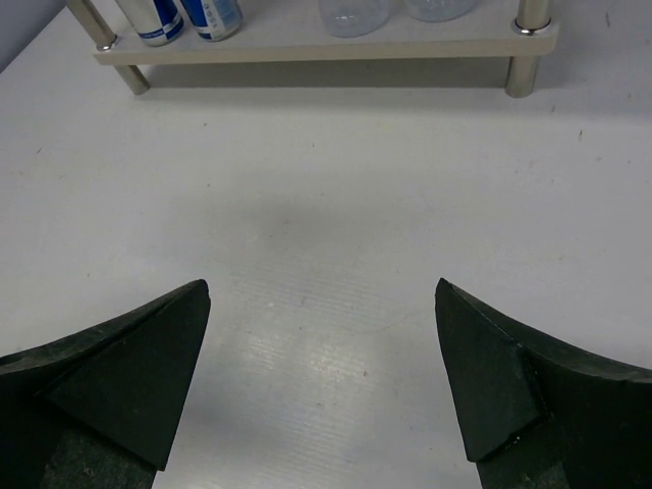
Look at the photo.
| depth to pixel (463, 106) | 15 inches. |
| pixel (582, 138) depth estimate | 13 inches. |
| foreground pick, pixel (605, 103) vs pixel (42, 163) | Pixel (605, 103). |
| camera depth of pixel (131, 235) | 16 inches. |
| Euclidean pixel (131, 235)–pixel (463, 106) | 14 inches. |
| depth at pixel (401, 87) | 16 inches. |
